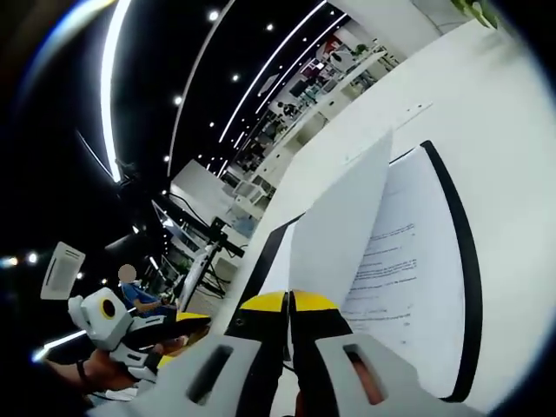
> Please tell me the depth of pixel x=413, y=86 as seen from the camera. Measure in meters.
roughly 0.326 m
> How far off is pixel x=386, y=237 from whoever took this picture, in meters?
roughly 0.186 m
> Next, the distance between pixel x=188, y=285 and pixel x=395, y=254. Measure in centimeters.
roughly 63.2 cm
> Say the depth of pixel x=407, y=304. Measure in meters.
roughly 0.115 m
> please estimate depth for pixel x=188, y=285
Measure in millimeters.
roughly 548 mm
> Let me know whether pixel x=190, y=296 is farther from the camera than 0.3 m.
yes
